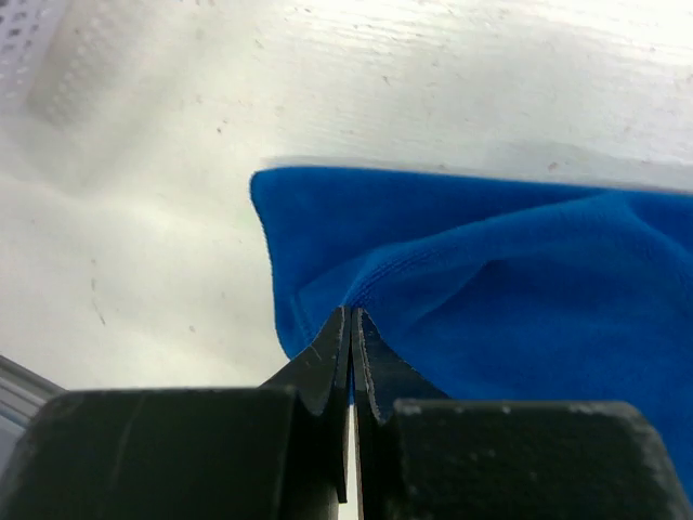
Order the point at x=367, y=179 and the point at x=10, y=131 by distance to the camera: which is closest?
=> The point at x=367, y=179.
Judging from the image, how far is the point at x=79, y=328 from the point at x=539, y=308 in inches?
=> Around 14.3 inches.
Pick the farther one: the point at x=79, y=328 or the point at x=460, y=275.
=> The point at x=79, y=328.
